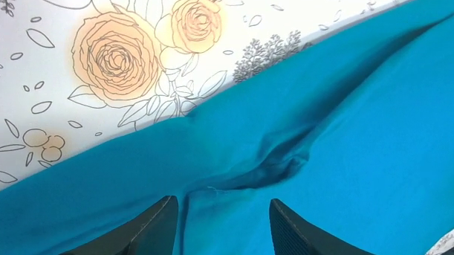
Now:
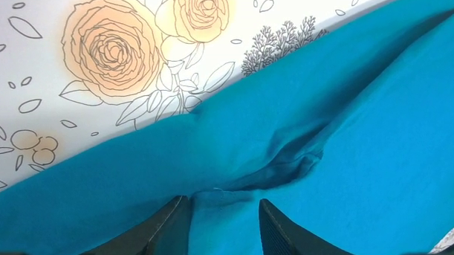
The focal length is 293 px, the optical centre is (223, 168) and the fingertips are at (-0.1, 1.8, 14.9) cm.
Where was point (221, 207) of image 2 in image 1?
[214, 205]
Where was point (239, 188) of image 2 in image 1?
[231, 187]
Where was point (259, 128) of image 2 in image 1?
[249, 131]
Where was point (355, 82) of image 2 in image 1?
[339, 89]
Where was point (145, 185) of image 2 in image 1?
[143, 181]
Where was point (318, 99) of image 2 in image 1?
[304, 105]
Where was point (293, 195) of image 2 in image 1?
[282, 194]
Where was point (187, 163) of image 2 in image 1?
[182, 162]
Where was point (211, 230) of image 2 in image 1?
[205, 228]
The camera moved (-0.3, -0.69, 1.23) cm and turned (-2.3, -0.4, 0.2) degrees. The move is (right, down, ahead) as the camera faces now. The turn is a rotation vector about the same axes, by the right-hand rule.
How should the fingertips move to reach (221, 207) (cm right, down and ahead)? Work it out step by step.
Same point in image 1: (214, 205)
Lens distortion: small
Corrected for the turn = (214, 205) rotated by (2.3, 0.4, -0.2) degrees = (216, 193)
Disparity in y = 193 - 207 = -14 px
Pixels from centre = 193 - 168 = 25 px
Depth = (focal length * move down - pixels from centre * move ahead) / disparity = (293 * (-0.69) - 25 * 1.23) / (-14) = (-202.17 - 30.75) / (-14) = -232.92 / (-14) = 16.6 cm
Right of the camera = (x - centre x) * depth / focal length = (221 - 223) * 16.6 / 293 = -0.1 cm
Down from the camera = (y - centre y) * depth / focal length = (207 - 168) * 16.6 / 293 = 2.2 cm
From the fingertips = (right, down, depth) - fingertips = (-0.1, 2.2, 16.6) - (-0.1, 1.8, 14.9) = (0.0, 0.4, 1.7) cm
Is that point where the fingertips would close? maybe
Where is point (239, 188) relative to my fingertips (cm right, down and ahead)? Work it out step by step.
Same point in image 1: (231, 187)
Lens distortion: small
Corrected for the turn = (231, 187) rotated by (2.3, 0.4, -0.2) degrees = (233, 175)
Disparity in y = 175 - 188 = -13 px
Pixels from centre = 175 - 168 = 7 px
Depth = (focal length * move down - pixels from centre * move ahead) / disparity = (293 * (-0.69) - 7 * 1.23) / (-13) = (-202.17 - 8.61) / (-13) = -210.78 / (-13) = 16.2 cm
Right of the camera = (x - centre x) * depth / focal length = (239 - 223) * 16.2 / 293 = 0.9 cm
Down from the camera = (y - centre y) * depth / focal length = (188 - 168) * 16.2 / 293 = 1.1 cm
From the fingertips = (right, down, depth) - fingertips = (0.9, 1.1, 16.2) - (-0.1, 1.8, 14.9) = (1.0, -0.7, 1.3) cm
Is that point where the fingertips would close? maybe
